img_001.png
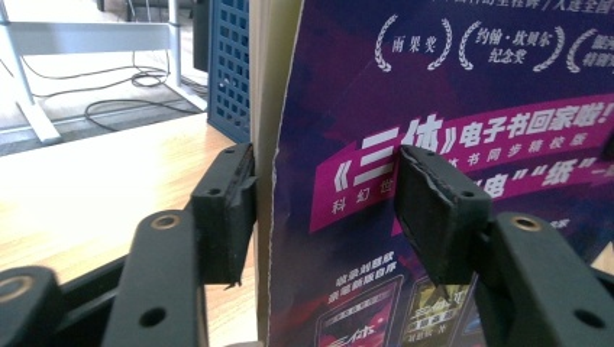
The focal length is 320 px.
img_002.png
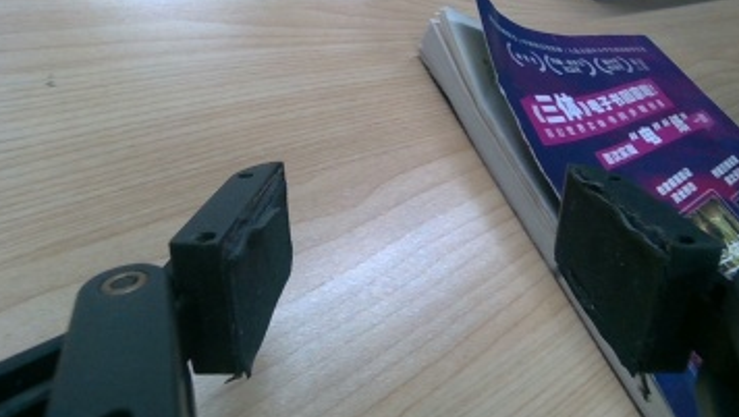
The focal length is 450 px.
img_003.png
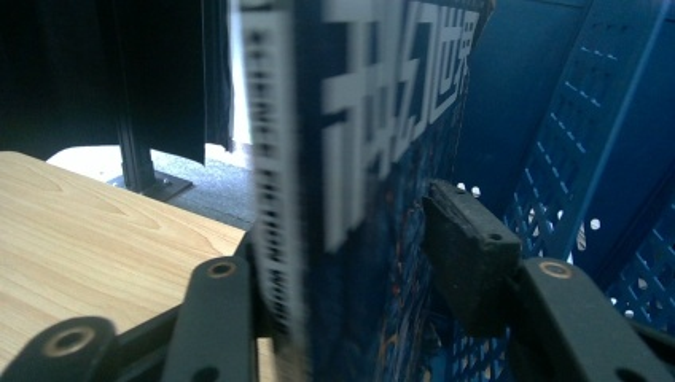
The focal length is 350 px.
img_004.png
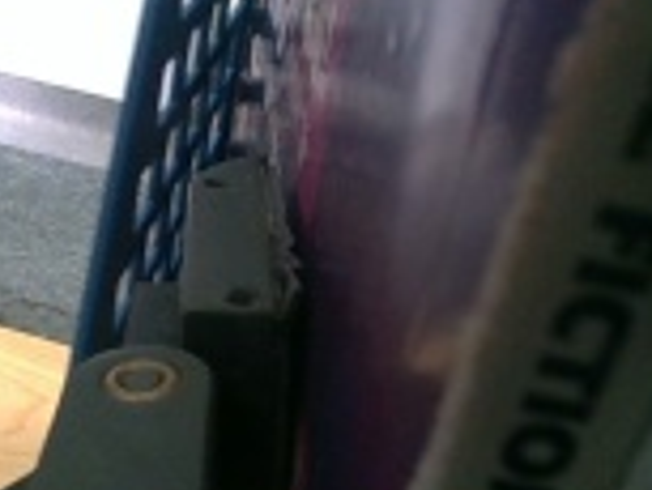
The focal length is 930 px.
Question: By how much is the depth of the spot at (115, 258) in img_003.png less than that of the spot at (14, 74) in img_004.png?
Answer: 56.1 inches.

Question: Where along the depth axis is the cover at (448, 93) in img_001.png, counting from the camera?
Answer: 4.4 inches.

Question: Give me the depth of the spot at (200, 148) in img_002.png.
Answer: 6.4 inches.

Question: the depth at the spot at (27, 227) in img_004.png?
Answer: 58.3 inches.

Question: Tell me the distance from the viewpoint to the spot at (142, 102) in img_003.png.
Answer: 53.8 inches.

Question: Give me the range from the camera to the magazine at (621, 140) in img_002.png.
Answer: 8.3 inches.

